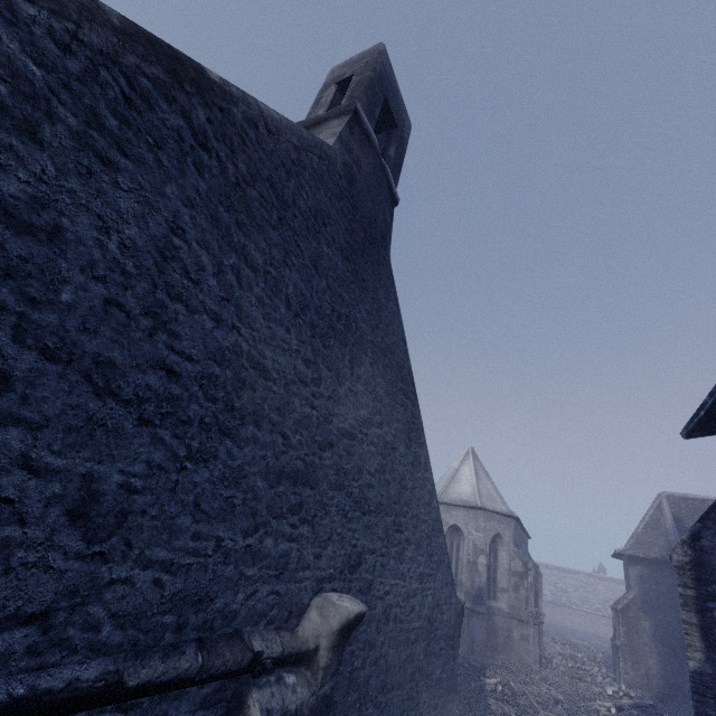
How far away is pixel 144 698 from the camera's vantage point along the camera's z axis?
2.35 meters

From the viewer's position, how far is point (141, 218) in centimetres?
236

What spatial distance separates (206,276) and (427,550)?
6.13m

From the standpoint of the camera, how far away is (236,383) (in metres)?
3.09

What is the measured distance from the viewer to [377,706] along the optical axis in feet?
15.8

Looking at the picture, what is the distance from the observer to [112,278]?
2188 millimetres

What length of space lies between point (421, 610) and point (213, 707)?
4301 mm

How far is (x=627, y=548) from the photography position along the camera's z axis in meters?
23.5

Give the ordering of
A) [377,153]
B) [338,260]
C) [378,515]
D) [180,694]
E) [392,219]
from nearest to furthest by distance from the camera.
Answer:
1. [180,694]
2. [338,260]
3. [378,515]
4. [377,153]
5. [392,219]

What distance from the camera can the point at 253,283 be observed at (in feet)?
10.8

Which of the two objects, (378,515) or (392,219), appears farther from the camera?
(392,219)

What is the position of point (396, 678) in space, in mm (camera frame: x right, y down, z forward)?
(570, 4732, 5285)

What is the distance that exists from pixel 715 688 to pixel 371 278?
829 cm

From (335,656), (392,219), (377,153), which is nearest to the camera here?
(335,656)

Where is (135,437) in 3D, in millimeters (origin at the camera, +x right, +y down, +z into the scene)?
(-1426, 514, 2299)

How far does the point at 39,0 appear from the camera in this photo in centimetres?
189

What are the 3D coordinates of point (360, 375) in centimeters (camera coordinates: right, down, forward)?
(4, 24, 505)

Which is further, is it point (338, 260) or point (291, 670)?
point (338, 260)

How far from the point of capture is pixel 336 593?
4.11 metres

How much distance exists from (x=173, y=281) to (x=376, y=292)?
3510 millimetres

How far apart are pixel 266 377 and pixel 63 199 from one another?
6.42 ft

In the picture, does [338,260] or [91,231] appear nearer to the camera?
[91,231]

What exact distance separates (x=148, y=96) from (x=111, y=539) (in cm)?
287
